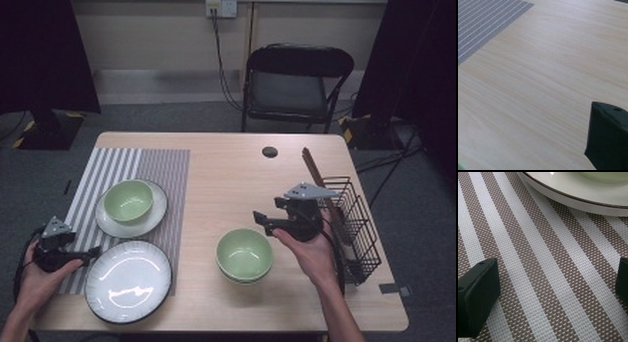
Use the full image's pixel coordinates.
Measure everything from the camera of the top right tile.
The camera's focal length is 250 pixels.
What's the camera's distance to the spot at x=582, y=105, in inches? approximately 11.8 inches
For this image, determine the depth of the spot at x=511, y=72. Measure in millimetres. approximately 334 millimetres
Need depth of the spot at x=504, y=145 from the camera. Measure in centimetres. approximately 25.5 centimetres
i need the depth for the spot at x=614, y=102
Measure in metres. approximately 0.305 metres
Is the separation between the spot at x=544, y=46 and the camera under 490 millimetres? yep
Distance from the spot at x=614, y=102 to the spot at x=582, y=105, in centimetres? approximately 3.7 centimetres
